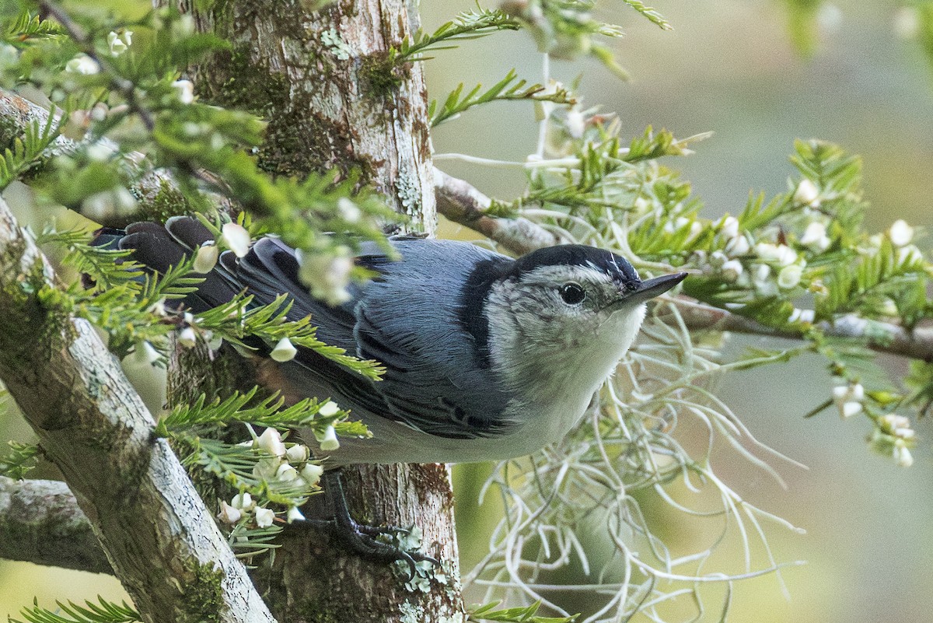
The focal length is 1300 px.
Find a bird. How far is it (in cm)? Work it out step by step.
Pixel: (435, 337)
Edges: (99, 239), (617, 361)
Size in the image = sqrt((617 - 99)^2 + (361 - 239)^2) = 532 px
Actual size: about 12.9 cm
Depth = focal length * actual size / size in the image = 1300 * 12.9 / 532 = 31.5 cm
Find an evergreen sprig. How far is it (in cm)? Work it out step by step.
Pixel: (277, 328)
Edges: (199, 313), (383, 368)
Size in the image = sqrt((383 - 199)^2 + (368 - 313)^2) = 192 px
Actual size: about 3.4 cm
Depth = focal length * actual size / size in the image = 1300 * 3.4 / 192 = 23.0 cm
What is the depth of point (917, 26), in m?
0.177
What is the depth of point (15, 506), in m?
0.318
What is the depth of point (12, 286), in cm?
21.4
